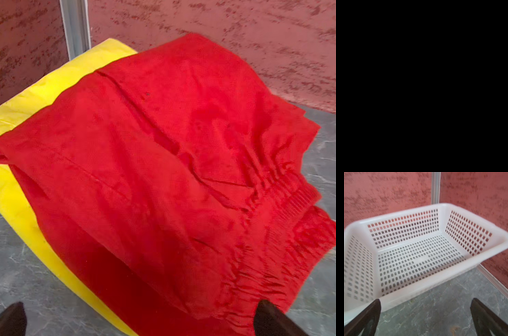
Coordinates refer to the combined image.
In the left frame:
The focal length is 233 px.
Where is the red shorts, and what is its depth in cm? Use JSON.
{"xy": [169, 191], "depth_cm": 17.1}
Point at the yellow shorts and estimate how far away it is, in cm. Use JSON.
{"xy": [6, 191], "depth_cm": 21.4}
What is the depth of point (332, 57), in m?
0.348
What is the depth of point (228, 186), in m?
0.218
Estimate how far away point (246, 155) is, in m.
0.239
